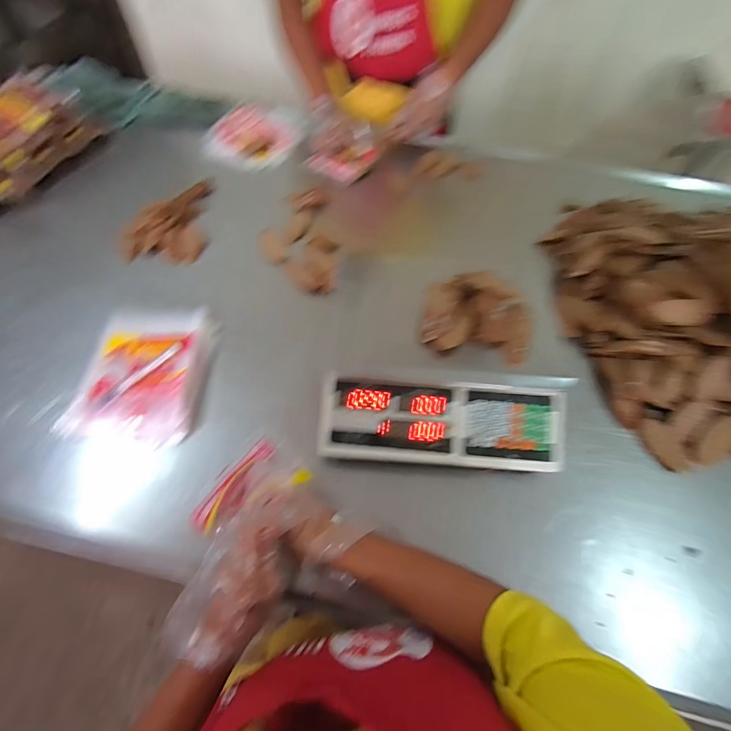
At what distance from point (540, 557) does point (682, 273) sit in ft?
1.647

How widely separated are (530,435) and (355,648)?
318mm

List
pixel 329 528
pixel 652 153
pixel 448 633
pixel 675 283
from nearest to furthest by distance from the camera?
pixel 448 633
pixel 329 528
pixel 675 283
pixel 652 153

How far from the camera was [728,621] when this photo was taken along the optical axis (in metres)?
0.438

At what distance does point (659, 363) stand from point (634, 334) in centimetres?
6.7

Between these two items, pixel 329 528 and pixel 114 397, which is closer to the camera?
pixel 329 528

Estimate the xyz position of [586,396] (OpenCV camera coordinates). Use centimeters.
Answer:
(36.0, 5.0, 57.2)

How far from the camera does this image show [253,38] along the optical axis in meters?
1.860

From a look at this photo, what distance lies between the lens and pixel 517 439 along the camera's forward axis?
0.465 meters

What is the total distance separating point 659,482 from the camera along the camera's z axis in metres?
0.509

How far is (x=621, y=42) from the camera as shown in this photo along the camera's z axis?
1438mm

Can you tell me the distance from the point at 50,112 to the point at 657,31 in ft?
6.707

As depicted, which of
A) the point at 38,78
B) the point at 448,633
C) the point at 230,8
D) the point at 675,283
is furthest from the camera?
the point at 230,8

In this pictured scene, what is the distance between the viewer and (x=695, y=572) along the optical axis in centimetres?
44.8

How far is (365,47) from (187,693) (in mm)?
1178

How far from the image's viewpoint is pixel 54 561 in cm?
107.4

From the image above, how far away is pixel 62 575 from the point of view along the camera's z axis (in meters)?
1.068

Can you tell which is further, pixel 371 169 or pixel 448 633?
pixel 371 169

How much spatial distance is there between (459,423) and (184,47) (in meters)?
2.440

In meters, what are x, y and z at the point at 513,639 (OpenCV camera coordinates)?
(0.118, 0.219, 0.280)

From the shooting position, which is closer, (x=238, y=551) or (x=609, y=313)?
(x=238, y=551)

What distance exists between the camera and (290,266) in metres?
0.689

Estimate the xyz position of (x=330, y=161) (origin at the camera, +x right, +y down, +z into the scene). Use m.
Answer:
(-0.086, -0.506, 0.868)
